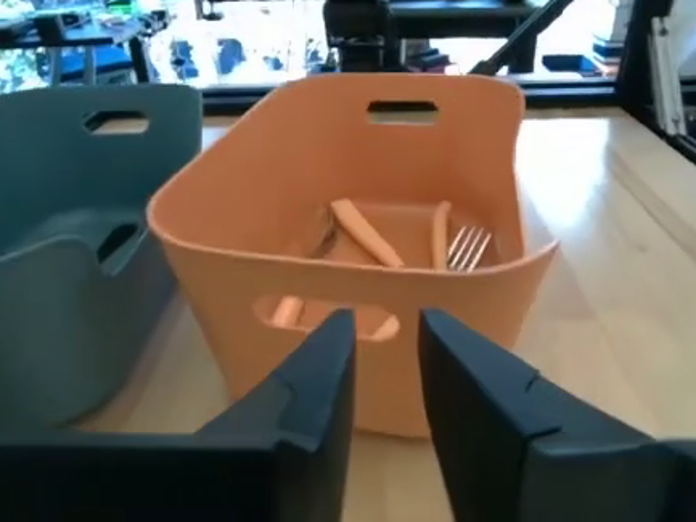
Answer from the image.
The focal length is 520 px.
the metal fork L-R distance from jaws:
0.09 m to the right
remaining end effector advance to the metal fork:
0.29 m
